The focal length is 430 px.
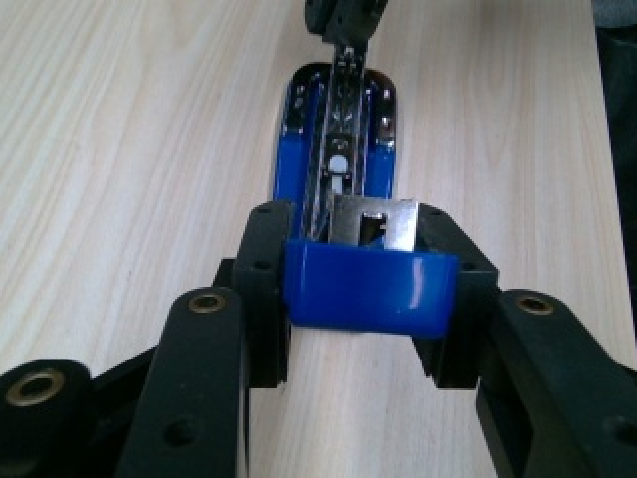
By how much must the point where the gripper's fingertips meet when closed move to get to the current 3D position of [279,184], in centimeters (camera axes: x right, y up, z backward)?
(-2.7, 2.7, -8.7)

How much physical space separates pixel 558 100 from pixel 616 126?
2.37 inches

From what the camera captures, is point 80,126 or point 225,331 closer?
point 225,331

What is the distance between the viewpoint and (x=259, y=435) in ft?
0.537

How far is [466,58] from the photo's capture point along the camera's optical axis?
0.249m

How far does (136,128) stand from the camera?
0.215 m

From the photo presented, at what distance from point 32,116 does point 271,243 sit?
7.72 inches

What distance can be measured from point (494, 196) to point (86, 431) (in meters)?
0.200

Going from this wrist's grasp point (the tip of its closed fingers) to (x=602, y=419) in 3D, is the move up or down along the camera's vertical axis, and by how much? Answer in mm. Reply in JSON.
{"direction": "down", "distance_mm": 20}

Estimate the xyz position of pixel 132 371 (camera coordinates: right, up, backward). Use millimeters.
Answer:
(-31, -22, -71)

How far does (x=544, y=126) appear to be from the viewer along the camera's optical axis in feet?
0.766

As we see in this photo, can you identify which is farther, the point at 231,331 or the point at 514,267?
the point at 514,267

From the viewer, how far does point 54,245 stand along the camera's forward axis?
18.8 cm

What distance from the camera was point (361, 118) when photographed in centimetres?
19.2

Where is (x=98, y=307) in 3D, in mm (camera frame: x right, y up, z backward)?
(-92, -29, -179)

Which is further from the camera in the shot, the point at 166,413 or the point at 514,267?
the point at 514,267

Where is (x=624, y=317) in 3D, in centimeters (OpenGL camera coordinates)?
(13.6, -3.5, -19.2)

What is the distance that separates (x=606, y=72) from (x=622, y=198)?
0.328 feet

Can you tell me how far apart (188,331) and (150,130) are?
175 mm

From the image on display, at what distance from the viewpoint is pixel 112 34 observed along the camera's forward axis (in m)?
0.239

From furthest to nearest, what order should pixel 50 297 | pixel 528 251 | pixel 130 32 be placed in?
1. pixel 130 32
2. pixel 528 251
3. pixel 50 297

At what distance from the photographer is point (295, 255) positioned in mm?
73

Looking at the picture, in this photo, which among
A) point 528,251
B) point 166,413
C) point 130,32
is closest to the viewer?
point 166,413

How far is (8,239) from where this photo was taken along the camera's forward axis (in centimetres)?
18.8

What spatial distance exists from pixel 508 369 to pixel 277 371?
4.0 centimetres

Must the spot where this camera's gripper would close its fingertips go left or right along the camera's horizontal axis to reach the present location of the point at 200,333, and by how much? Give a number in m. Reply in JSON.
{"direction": "left", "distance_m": 0.028}

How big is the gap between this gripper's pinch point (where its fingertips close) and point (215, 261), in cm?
9.6
